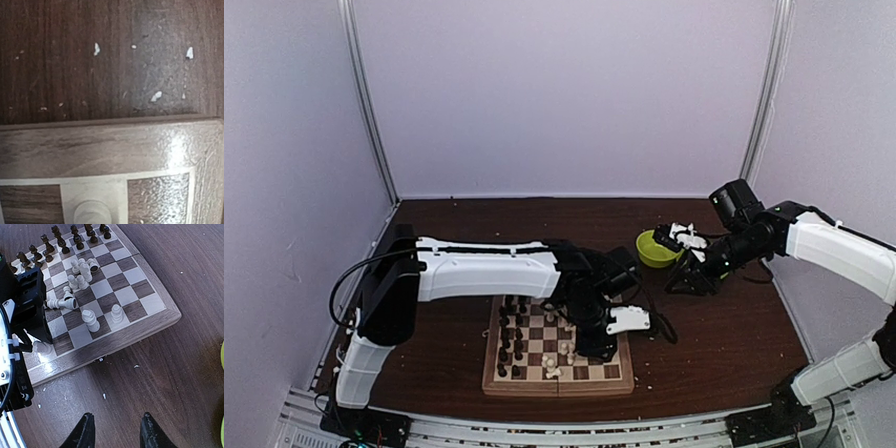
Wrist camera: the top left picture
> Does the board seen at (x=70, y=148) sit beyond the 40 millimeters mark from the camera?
yes
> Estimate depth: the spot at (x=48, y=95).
approximately 123 millimeters
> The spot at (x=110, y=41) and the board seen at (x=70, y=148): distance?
approximately 61 millimeters
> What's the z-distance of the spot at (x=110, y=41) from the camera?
approximately 124 millimeters
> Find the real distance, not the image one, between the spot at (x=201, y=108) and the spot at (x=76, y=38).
approximately 81 millimeters
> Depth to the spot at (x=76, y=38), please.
approximately 122 millimeters
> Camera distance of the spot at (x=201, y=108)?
approximately 132 millimeters
